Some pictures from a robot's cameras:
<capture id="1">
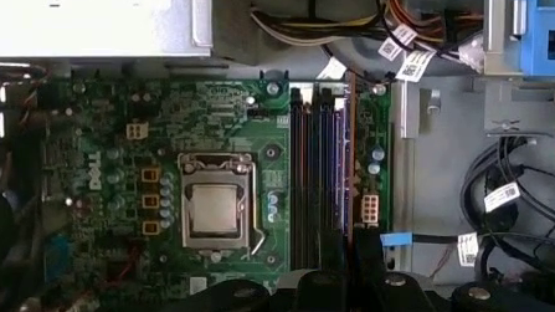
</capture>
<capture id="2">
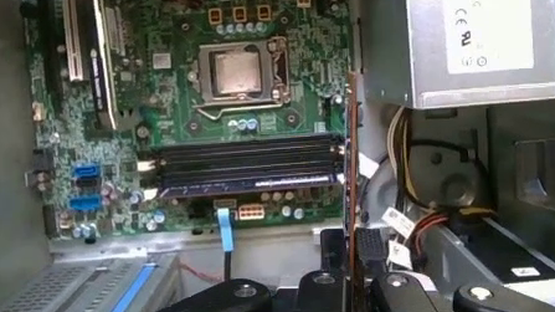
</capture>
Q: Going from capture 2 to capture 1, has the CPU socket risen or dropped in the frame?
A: Dropped
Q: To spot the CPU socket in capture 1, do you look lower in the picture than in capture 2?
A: Yes
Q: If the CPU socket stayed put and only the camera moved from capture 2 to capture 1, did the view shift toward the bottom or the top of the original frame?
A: The top
